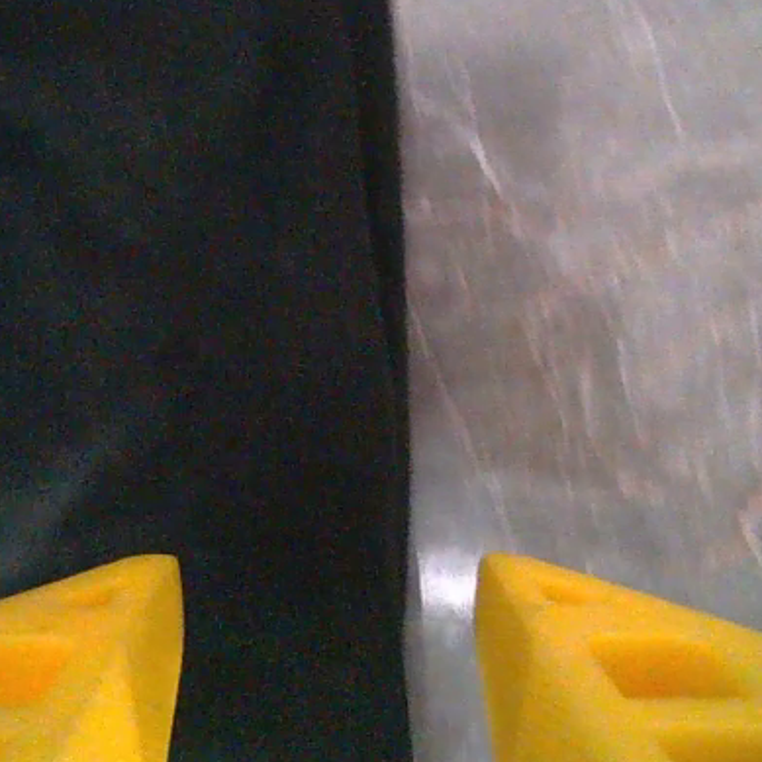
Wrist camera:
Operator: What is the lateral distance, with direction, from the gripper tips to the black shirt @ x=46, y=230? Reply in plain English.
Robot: Probably 0.040m to the left.
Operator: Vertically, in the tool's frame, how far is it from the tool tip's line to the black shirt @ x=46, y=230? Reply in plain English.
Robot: 0.035m up relative to the gripper axis.
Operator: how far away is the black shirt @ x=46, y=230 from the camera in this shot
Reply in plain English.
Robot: Approximately 0.107m.
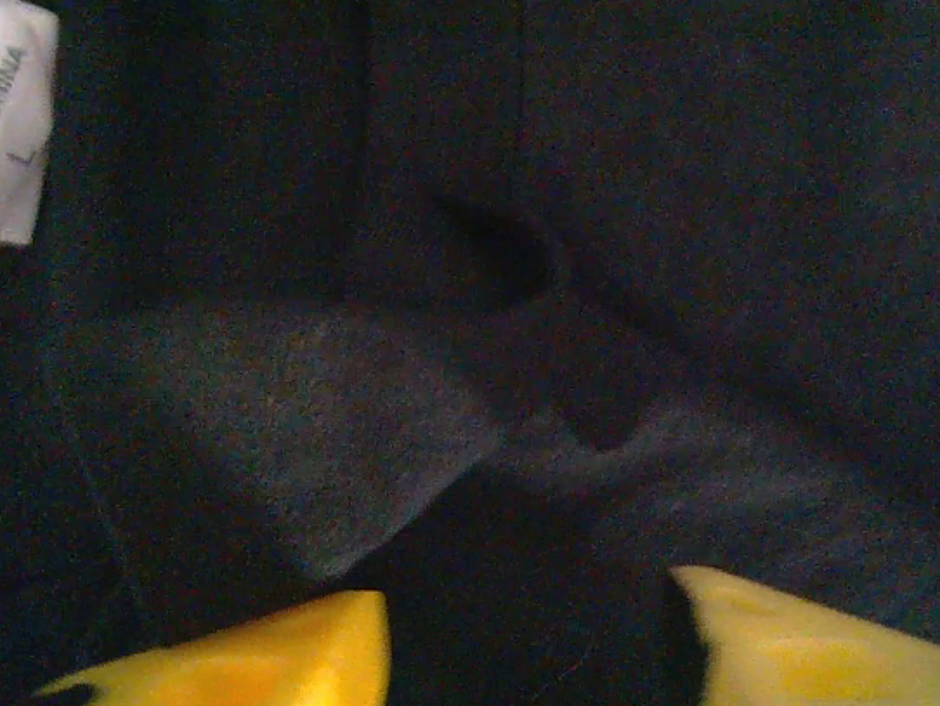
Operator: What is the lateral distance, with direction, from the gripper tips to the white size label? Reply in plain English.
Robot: Probably 0.064m to the left.
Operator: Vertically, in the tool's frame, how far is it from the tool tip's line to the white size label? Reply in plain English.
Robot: 0.061m up relative to the gripper axis.
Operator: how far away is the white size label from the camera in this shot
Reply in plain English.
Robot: Approximately 0.083m.
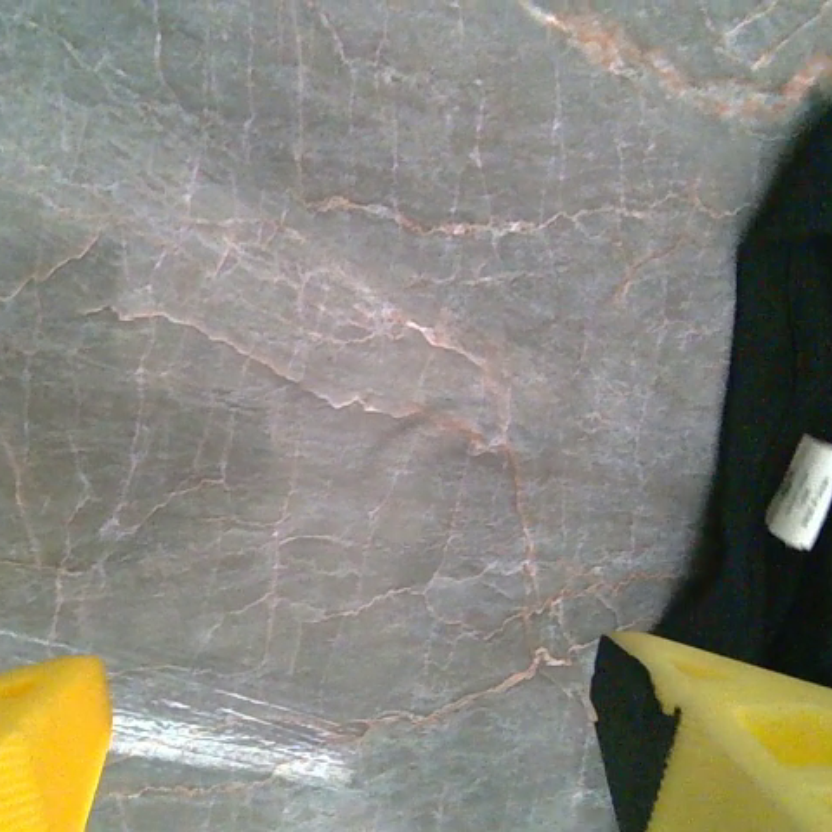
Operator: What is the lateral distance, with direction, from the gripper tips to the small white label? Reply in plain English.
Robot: Probably 0.142m to the right.
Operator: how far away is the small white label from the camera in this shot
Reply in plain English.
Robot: Approximately 0.210m.
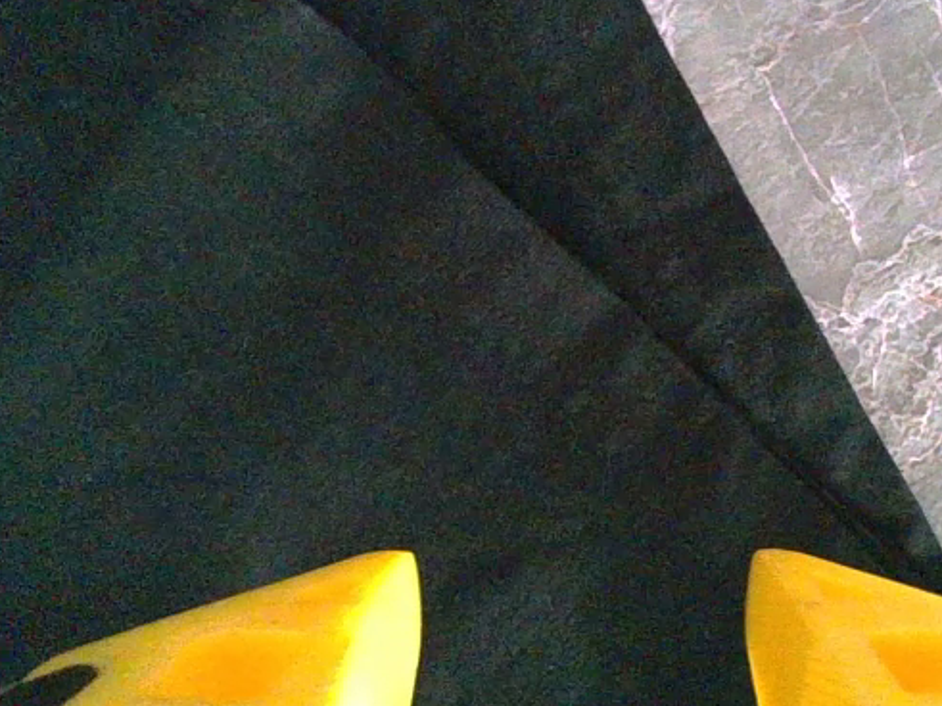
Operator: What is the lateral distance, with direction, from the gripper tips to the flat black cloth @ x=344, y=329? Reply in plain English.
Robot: Probably 0.039m to the left.
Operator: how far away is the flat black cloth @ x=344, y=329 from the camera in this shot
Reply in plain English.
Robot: Approximately 0.123m.
